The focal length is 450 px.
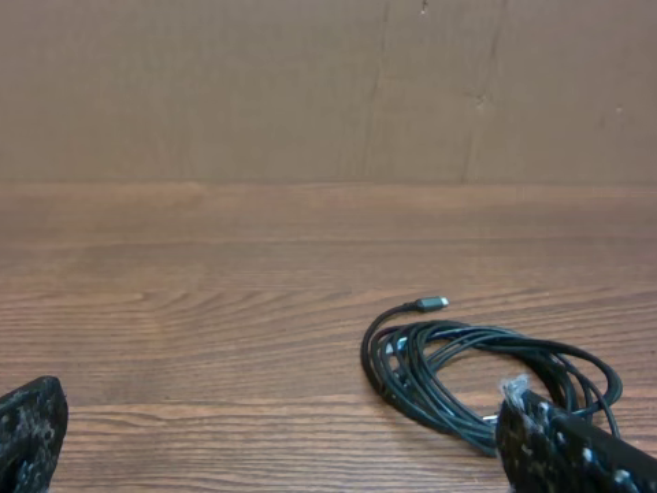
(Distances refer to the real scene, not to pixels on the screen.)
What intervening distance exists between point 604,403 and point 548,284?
0.536 feet

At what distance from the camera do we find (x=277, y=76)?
54.7 cm

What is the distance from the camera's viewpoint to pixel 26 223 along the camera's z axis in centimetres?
46.6

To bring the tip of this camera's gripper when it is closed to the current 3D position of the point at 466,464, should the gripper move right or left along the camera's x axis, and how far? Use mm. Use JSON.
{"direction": "right", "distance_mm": 90}

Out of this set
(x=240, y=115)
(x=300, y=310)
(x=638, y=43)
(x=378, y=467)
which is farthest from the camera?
(x=638, y=43)

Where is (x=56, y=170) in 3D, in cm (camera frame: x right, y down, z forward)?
(-36.3, -10.2, 56.0)

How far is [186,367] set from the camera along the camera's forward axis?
0.311m

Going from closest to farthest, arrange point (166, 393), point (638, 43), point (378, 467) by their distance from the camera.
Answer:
1. point (378, 467)
2. point (166, 393)
3. point (638, 43)

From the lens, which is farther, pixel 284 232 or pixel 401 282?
pixel 284 232

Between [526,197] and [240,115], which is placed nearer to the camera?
[240,115]

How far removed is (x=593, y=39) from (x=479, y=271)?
1.206ft

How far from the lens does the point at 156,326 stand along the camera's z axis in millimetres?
345

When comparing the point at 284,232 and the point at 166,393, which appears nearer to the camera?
the point at 166,393

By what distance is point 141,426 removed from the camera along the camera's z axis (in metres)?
0.266

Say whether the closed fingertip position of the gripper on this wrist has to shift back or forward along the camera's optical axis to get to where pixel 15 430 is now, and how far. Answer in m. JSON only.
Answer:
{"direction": "back", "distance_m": 0.022}

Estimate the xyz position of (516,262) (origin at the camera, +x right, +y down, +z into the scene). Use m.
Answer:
(0.191, 0.016, 0.474)

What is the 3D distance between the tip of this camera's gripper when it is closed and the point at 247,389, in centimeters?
21.9

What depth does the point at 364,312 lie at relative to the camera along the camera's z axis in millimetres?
382

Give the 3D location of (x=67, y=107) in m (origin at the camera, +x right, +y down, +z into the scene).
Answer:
(-0.325, -0.173, 0.524)

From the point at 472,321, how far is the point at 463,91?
342 mm

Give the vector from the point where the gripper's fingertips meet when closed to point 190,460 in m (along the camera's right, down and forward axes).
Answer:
(-0.070, 0.091, 0.156)

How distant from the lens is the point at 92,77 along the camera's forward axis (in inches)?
20.16

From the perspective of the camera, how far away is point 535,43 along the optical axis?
580 mm

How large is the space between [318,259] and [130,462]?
9.99 inches

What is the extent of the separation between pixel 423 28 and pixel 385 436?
1.553 ft

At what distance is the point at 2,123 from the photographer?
0.521m

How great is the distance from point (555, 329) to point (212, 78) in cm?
45.5
